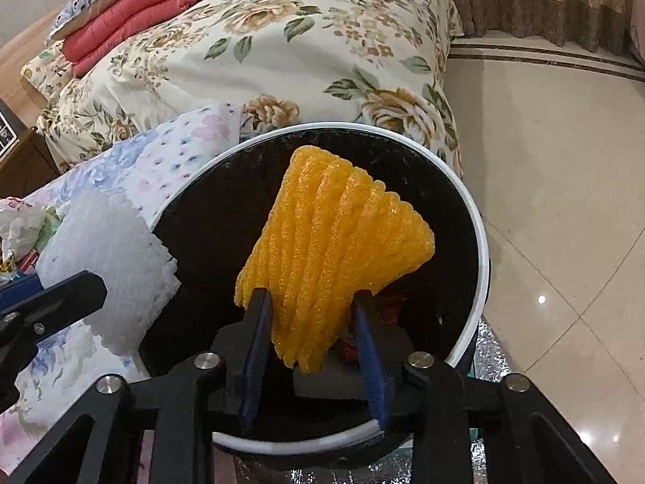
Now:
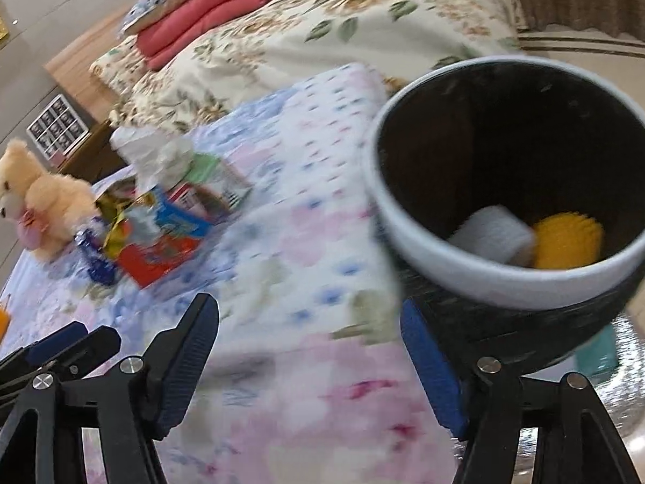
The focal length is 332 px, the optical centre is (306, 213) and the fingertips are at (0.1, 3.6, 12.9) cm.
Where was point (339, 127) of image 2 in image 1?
[166, 193]
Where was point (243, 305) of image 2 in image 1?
[67, 370]
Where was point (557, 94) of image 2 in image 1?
[389, 163]
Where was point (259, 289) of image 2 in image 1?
[78, 359]
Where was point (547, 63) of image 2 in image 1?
[380, 131]
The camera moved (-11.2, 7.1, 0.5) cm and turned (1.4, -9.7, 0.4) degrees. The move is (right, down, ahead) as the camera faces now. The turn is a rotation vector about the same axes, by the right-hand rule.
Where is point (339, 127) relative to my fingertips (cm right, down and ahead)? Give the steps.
Same point in image 1: (166, 193)
Lens distortion: too large to triangulate
Estimated depth ≈ 30.8 cm
Right of the camera ≈ 3.2 cm
Down from the camera ≈ -8.2 cm
Offset = (right, down, depth) - fingertips = (3.2, -8.2, 30.8) - (0.1, 3.6, 12.9) = (3.1, -11.8, 17.9) cm
Would the fingertips close on that exact spot? no
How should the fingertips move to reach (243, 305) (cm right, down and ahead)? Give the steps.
Same point in image 1: (67, 370)
Lens distortion: too large to triangulate
Estimated depth ≈ 21.2 cm
Right of the camera ≈ -4.2 cm
Down from the camera ≈ 6.1 cm
Offset = (right, down, depth) - fingertips = (-4.2, 6.1, 21.2) - (0.1, 3.6, 12.9) = (-4.3, 2.5, 8.3) cm
Would the fingertips close on that exact spot? no
